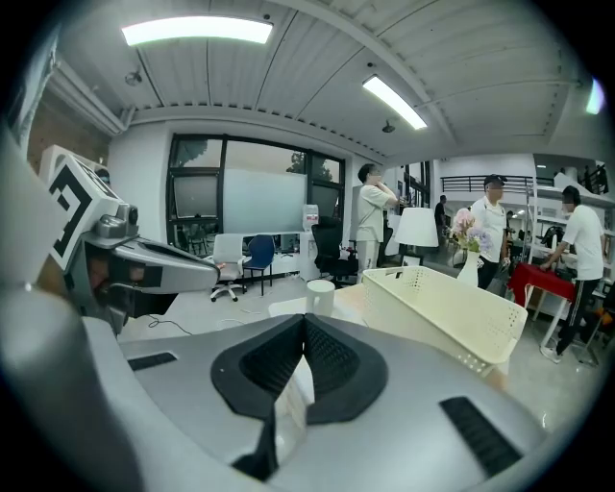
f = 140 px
In this photo, of the spot at pixel (268,200) and the spot at pixel (382,150), the one closer to the camera is the spot at pixel (268,200).
The depth at the spot at pixel (196,222) is 2.13 m.
Going straight from the spot at pixel (224,225) to the spot at pixel (382,150) covers 3.97 m.
The estimated depth of the spot at pixel (224,225) from the camera is 2.31 m.
Measured from the camera, the spot at pixel (222,174) is 2.15 m away.
